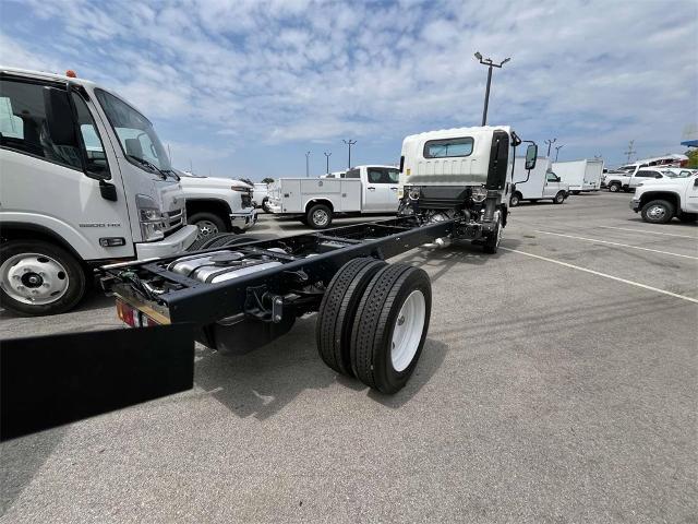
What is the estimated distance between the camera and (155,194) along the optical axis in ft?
12.9

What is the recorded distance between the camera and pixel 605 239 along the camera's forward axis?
369 inches

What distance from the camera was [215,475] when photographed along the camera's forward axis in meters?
1.82

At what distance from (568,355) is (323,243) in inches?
108

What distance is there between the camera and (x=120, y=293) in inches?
91.6

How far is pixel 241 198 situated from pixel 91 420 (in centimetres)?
629

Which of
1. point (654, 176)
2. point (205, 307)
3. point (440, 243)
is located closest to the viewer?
point (205, 307)

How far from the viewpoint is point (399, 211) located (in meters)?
7.54

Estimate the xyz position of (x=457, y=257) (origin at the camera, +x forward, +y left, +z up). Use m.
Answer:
(7.07, -2.32, 0.10)

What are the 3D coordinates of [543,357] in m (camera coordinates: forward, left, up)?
(3.09, -1.82, -0.89)

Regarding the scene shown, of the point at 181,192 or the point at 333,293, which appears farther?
the point at 181,192

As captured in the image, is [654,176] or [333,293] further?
[654,176]

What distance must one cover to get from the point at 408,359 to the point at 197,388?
1666mm

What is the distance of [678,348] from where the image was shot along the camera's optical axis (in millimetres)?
3324

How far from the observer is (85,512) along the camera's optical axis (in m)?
1.60

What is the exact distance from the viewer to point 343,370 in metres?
2.41

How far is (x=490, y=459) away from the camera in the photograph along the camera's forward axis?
195cm

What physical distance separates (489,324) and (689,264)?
6.09 m

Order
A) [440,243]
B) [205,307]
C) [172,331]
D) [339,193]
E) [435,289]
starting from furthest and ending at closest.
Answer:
[339,193]
[440,243]
[435,289]
[205,307]
[172,331]

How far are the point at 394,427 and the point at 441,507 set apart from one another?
558 mm

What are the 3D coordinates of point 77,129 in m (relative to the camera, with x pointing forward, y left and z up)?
(3.29, 2.70, 1.32)

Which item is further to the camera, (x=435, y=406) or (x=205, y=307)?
(x=435, y=406)

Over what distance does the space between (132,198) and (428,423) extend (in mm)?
3623
